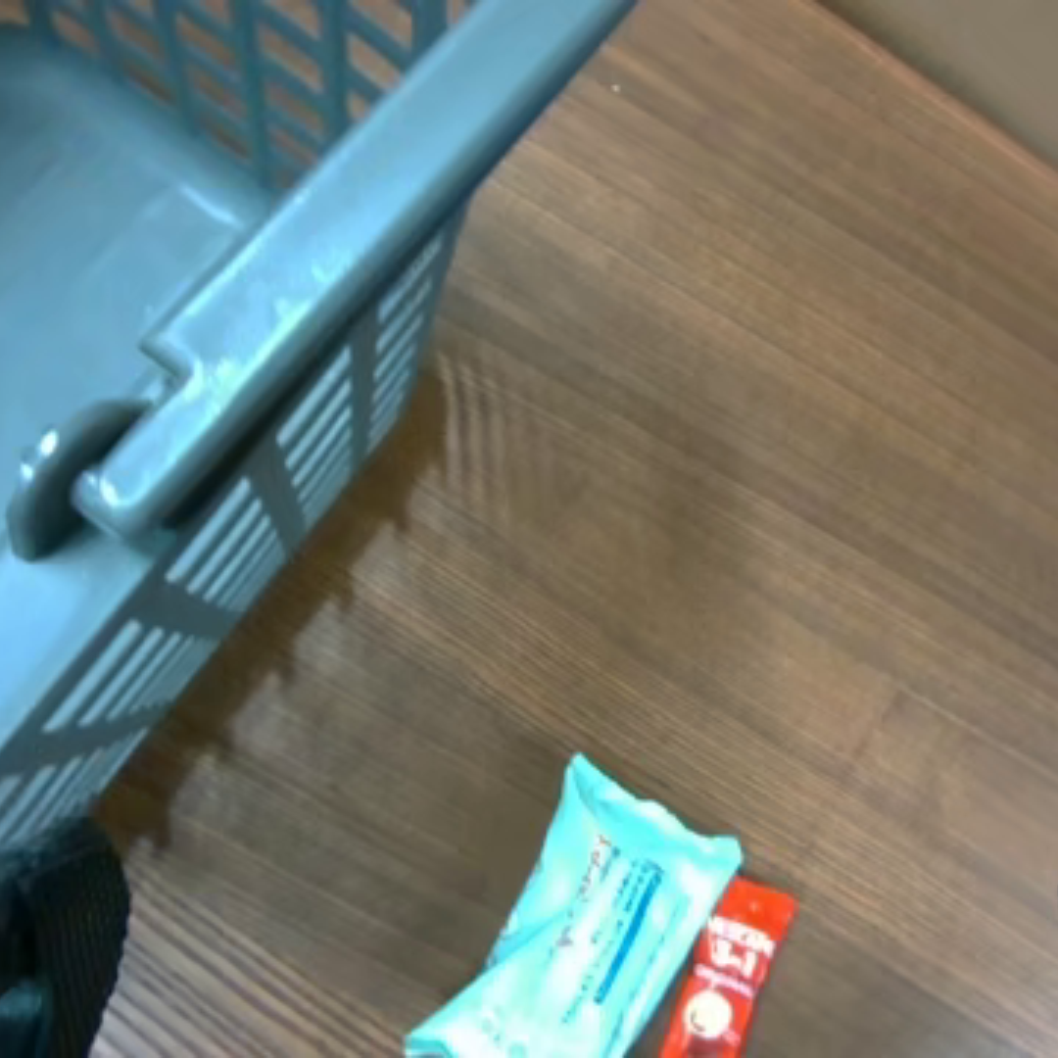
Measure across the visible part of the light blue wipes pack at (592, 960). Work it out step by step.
Actual span ≈ 6.3 cm
Endpoints: (513, 913), (659, 1000)
Span in the image = √((659 - 513)² + (1000 - 913)²) = 170 px
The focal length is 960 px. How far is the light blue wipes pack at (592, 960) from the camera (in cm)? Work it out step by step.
Distance from the camera = focal length · actual span / span in the image = 960 · 6.3 / 170 = 35.6 cm
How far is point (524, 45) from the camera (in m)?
0.147
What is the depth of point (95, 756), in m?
0.266
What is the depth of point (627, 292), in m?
0.434
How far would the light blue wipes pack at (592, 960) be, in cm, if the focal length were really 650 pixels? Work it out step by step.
Distance from the camera = focal length · actual span / span in the image = 650 · 6.3 / 170 = 24.1 cm
